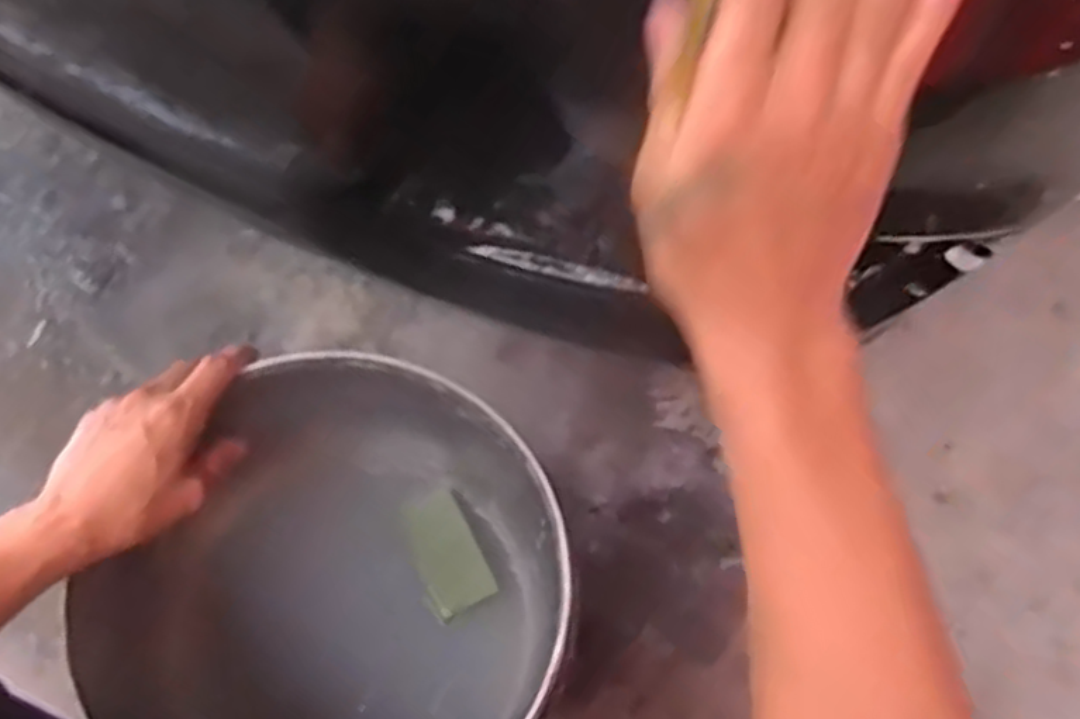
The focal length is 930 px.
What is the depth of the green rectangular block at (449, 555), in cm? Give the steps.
Opposite edges: (416, 495), (471, 608)
Actual size ~ 9.9 cm
Size in the image = sqrt((471 - 416)**2 + (608 - 495)**2) = 126 px
Distance = focal length * actual size / size in the image = 930 * 9.9 / 126 = 73.1 cm
